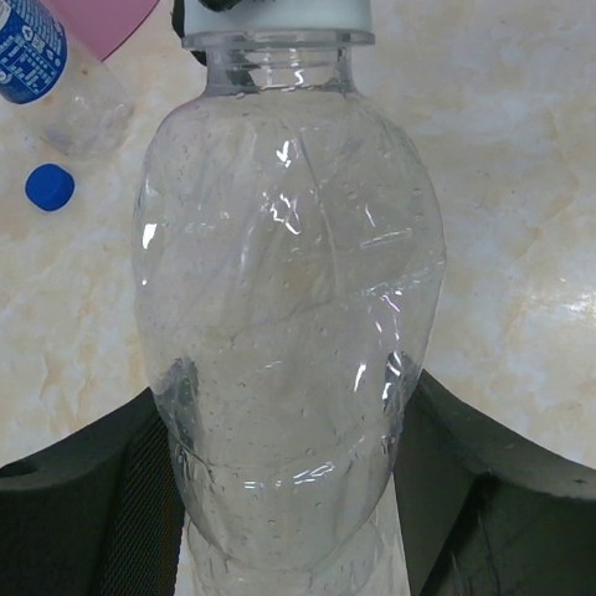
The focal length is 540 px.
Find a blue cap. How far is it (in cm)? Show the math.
Pixel: (51, 183)
Opposite edges: (33, 171), (66, 203)
Span in the image = sqrt((66 - 33)^2 + (203 - 171)^2) = 46 px
Actual span: about 3.1 cm
Distance from the camera = focal length * actual span / span in the image = 540 * 3.1 / 46 = 36.4 cm
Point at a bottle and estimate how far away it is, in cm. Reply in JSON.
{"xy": [288, 229], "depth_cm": 8.3}
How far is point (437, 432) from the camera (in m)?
0.100
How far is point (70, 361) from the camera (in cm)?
31.6
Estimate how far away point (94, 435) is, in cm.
9.0
